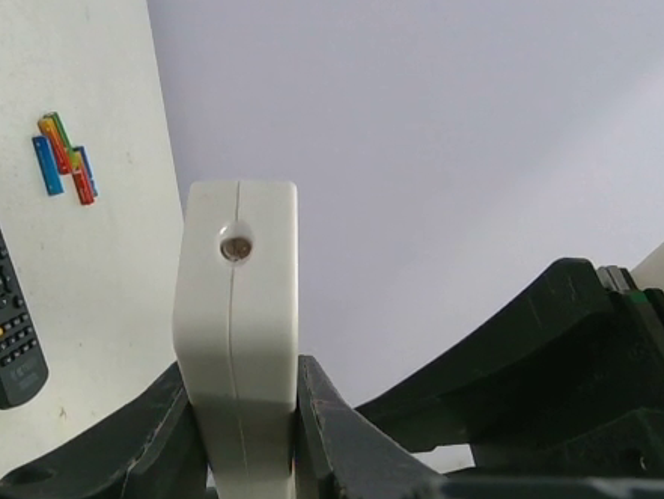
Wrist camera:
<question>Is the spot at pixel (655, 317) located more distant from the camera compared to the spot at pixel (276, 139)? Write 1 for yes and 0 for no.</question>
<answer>0</answer>
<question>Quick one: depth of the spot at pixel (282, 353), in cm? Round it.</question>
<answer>10 cm.</answer>
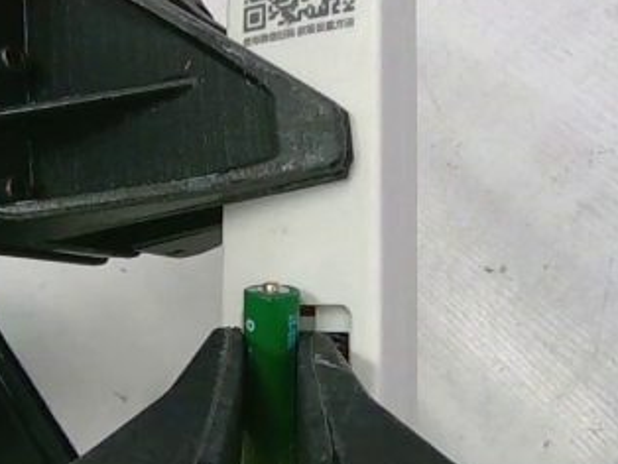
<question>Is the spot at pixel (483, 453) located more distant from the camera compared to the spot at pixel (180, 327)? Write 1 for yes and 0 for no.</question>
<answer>0</answer>
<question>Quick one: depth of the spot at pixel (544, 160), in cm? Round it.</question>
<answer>38 cm.</answer>
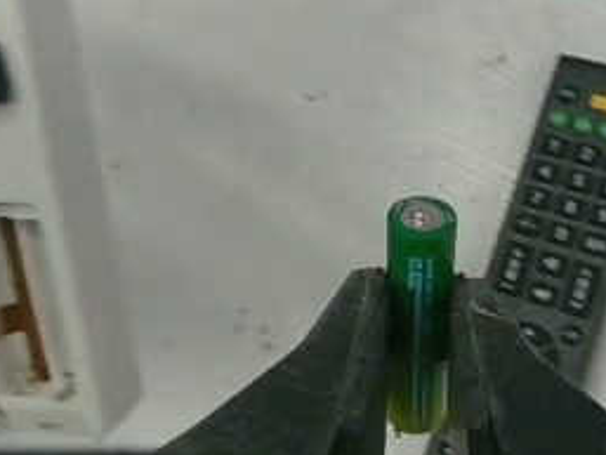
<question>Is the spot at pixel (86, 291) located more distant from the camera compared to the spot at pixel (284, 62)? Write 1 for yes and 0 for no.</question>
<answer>0</answer>
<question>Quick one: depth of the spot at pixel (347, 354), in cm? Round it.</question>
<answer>11 cm.</answer>
